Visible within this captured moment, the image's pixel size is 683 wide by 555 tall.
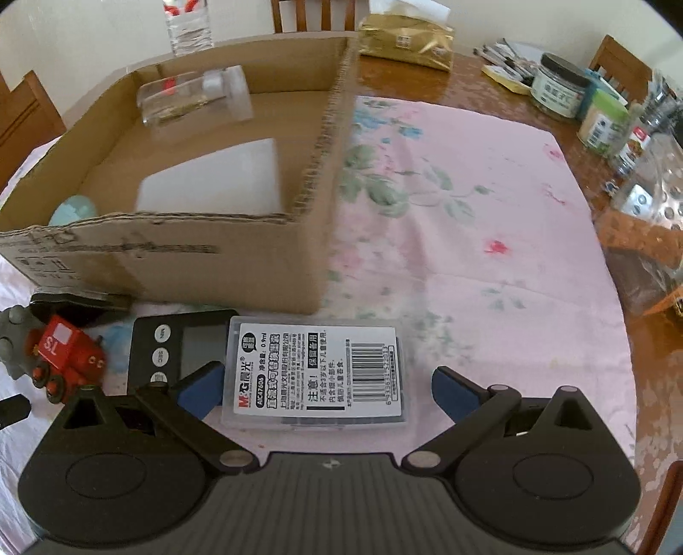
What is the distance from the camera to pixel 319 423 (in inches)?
5.54

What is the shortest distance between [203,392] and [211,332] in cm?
5.7

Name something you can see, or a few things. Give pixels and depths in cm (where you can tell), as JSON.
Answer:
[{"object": "white block", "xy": [214, 179], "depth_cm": 14.6}, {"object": "red train", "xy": [64, 354], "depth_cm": 13.3}, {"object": "clear labelled plastic case", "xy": [316, 375]}, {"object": "gold tissue pack", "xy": [405, 39], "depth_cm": 30.6}]

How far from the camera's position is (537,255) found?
0.186 metres

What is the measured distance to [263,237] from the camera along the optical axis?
107 millimetres

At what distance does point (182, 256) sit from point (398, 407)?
0.121 m

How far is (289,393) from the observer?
5.57 inches

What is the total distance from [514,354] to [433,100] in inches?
10.82

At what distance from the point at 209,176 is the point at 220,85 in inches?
5.18

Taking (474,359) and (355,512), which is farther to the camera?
(474,359)

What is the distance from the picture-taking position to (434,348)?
160 mm

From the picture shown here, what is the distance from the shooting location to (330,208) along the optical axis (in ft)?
0.531

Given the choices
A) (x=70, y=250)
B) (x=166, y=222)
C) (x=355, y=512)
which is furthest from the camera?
(x=70, y=250)

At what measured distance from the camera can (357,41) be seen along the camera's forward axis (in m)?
0.213

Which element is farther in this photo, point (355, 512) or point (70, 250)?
point (70, 250)

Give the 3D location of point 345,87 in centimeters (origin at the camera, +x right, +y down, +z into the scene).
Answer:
(0.8, -12.9, 16.8)

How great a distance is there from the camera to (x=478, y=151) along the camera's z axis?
0.784ft

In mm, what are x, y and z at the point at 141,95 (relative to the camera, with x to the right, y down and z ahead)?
(-188, -195, 225)
